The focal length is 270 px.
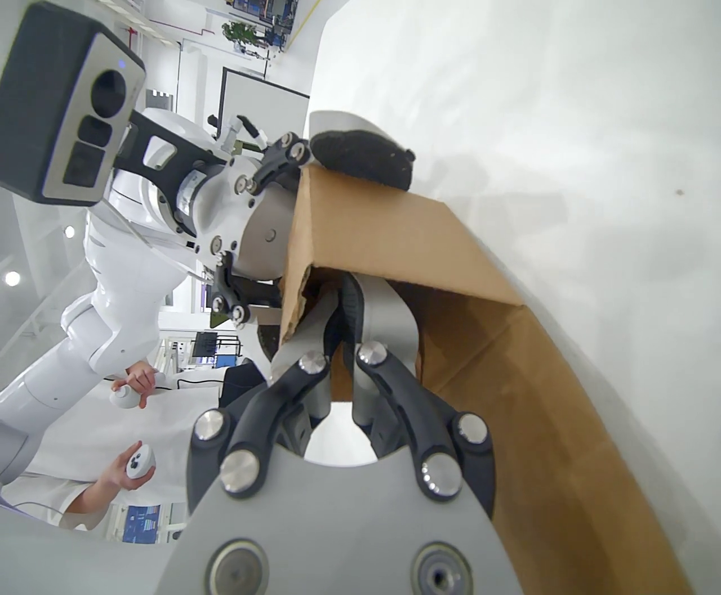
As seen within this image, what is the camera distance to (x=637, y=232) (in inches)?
2.76

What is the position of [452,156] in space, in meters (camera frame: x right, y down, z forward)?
(0.053, -0.068, 0.144)

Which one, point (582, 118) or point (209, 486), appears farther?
point (582, 118)

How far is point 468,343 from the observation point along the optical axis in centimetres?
11.6

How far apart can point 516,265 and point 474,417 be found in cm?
6.6

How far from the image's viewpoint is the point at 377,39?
9.19 inches

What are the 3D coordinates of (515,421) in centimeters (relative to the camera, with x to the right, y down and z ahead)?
(6.0, 5.2, 9.5)

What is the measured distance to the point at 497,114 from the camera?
4.60 inches

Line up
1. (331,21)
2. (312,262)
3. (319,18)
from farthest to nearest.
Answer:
(319,18) > (331,21) > (312,262)

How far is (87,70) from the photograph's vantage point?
8.6cm

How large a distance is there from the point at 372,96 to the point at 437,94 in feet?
0.35

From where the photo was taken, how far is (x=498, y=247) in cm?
11.4

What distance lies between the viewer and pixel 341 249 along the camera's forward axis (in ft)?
0.28

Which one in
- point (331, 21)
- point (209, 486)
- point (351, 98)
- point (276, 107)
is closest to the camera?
point (209, 486)

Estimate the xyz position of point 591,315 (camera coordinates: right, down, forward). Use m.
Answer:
(0.075, 0.011, 0.080)

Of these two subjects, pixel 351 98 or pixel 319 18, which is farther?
pixel 319 18

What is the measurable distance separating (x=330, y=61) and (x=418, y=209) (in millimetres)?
365

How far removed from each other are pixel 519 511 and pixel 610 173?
0.12m

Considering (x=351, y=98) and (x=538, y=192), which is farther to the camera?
(x=351, y=98)

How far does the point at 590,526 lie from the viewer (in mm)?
71

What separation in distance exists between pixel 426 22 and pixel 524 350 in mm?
212

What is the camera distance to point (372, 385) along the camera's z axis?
0.08m
